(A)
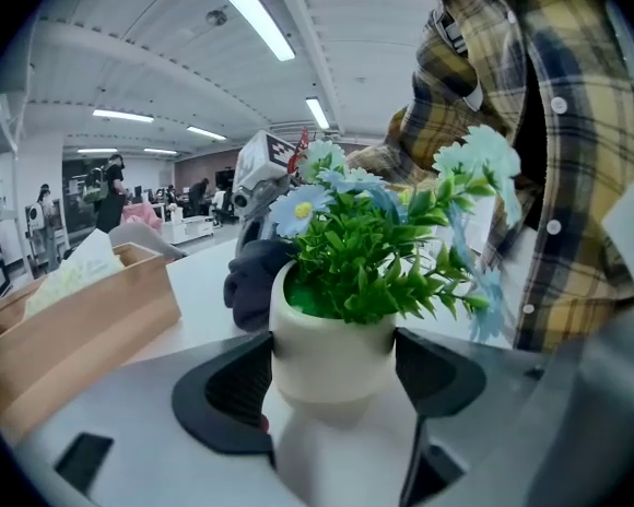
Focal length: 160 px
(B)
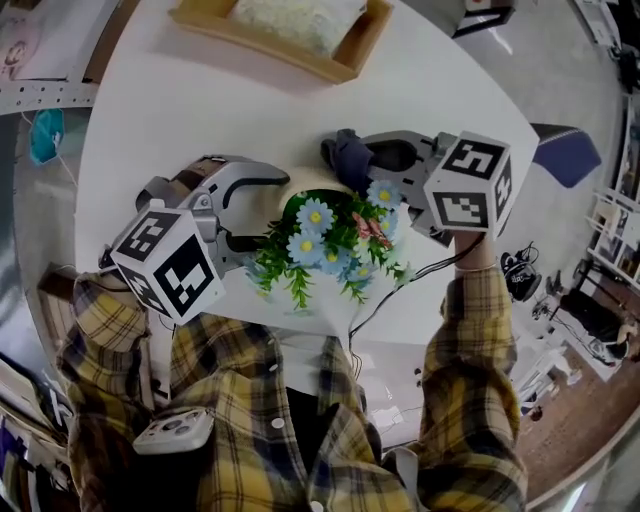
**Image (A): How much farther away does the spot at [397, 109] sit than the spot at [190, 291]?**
2.25 metres

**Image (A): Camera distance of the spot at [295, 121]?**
3.61 metres

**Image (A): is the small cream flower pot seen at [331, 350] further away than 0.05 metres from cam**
yep

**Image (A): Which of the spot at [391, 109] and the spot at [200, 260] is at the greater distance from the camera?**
the spot at [391, 109]

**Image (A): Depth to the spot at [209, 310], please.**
0.17 metres

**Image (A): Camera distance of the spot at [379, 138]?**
3.83 metres

